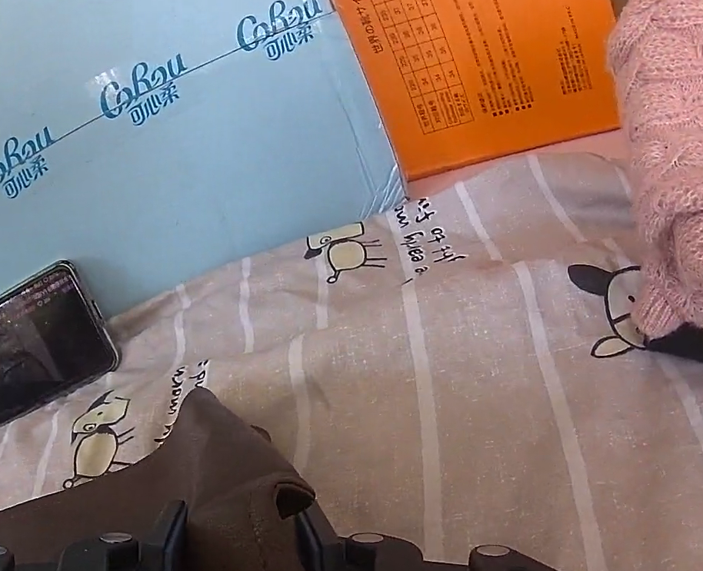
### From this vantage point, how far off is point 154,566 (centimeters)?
About 8.1cm.

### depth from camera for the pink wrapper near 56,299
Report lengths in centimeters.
There isn't a pink wrapper in this view.

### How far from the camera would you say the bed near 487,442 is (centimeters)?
About 17.9cm.

